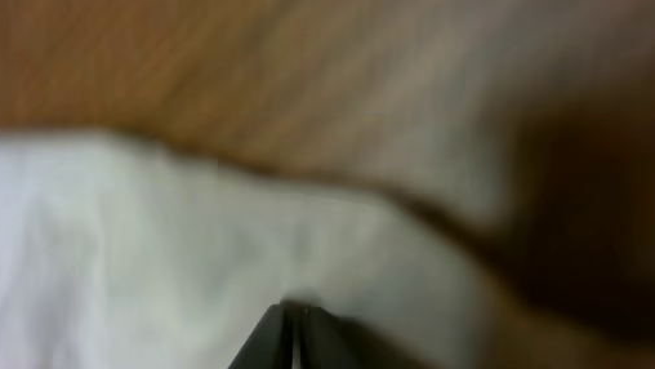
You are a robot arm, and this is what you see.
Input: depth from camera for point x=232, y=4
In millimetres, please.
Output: about 101 millimetres
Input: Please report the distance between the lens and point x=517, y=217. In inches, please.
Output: about 3 inches
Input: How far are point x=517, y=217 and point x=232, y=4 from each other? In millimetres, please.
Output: about 80 millimetres
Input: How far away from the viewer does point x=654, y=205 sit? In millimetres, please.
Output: about 75 millimetres
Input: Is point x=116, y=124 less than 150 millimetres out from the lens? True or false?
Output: true
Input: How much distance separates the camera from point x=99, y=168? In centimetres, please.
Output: about 12 centimetres
